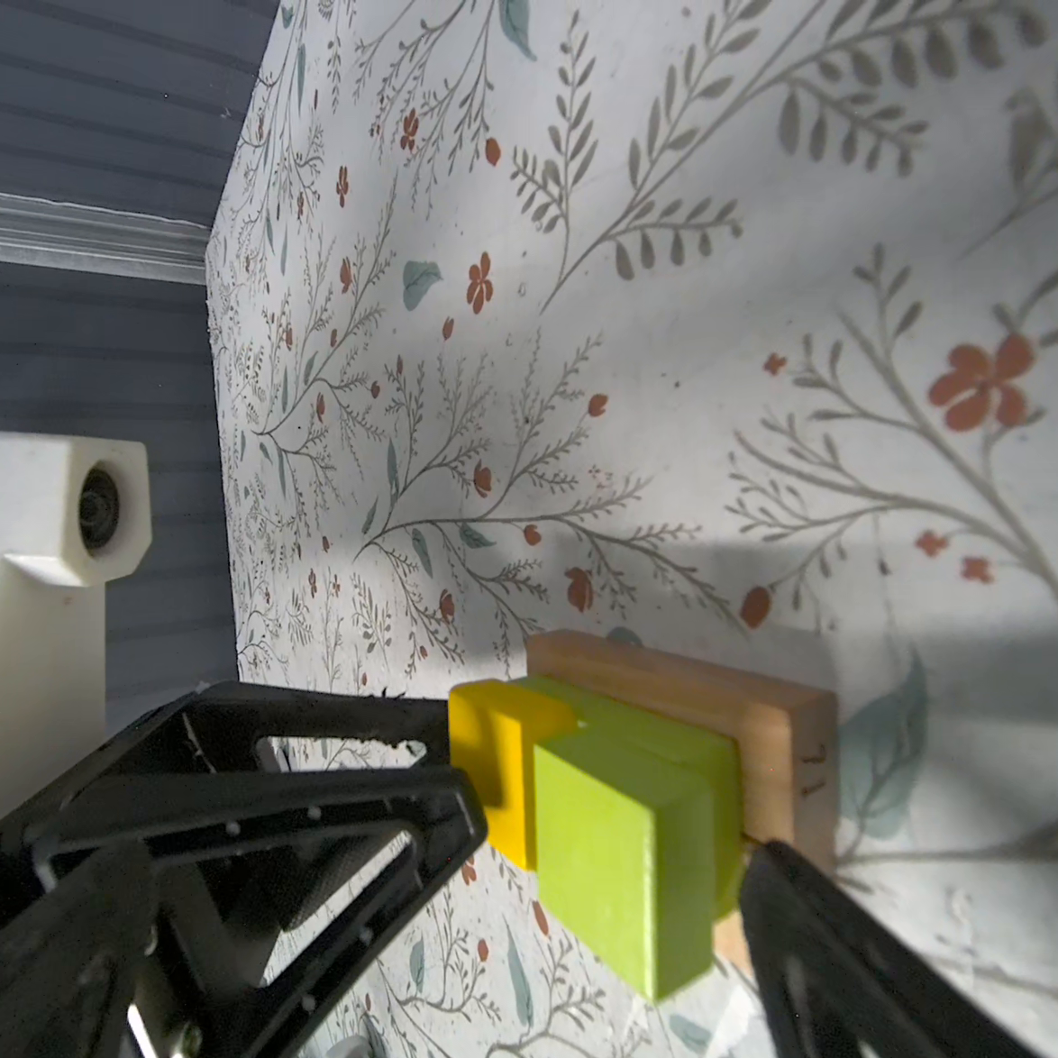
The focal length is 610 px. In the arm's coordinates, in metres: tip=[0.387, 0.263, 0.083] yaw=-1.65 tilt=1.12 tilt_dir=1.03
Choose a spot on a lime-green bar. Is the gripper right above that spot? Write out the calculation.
Lime-green bar: at (644, 722)
Spot straight below the gripper: (575, 827)
Offset right in the image ≈ -0.005 m (measured in the arm's xy plane; from this camera angle, the point appears right of the landing spot)
Offset up in the image ≈ 0.012 m
Image right, in the arm's axes = (cos(yaw), sin(yaw)) = (cos(-1.65), sin(-1.65)) = (-0.079, -0.997)
Image up, in the arm's axes = (-sin(yaw), cos(yaw)) = (0.997, -0.079)
Move = offset right × image right + offset up × image up = -0.005 × (-0.079, -0.997) + 0.012 × (0.997, -0.079) = (0.012, 0.004) m
Goal = tip + move = (0.387, 0.263) + (0.012, 0.004) = (0.399, 0.267) m
Distance to move = √(0.012² + 0.004²) = 0.013 m
Lined up (within 0.02 m)? 0.013 < 0.02, so yes
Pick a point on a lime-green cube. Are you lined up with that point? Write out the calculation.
Lime-green cube: at (615, 871)
Spot straight below the gripper: (575, 827)
Offset right in the image ≈ 0.010 m
Offset up in the image ≈ -0.003 m
Image right, in the arm's axes = (cos(yaw), sin(yaw)) = (cos(-1.65), sin(-1.65)) = (-0.079, -0.997)
Image up, in the arm's axes = (-sin(yaw), cos(yaw)) = (0.997, -0.079)
Move = offset right × image right + offset up × image up = 0.010 × (-0.079, -0.997) + (-0.003) × (0.997, -0.079) = (-0.004, -0.010) m
Goal = tip + move = (0.387, 0.263) + (-0.004, -0.010) = (0.383, 0.253) m
Distance to move = √((-0.004)² + (-0.010)²) = 0.011 m
Lined up (within 0.02 m)? 0.011 < 0.02, so yes
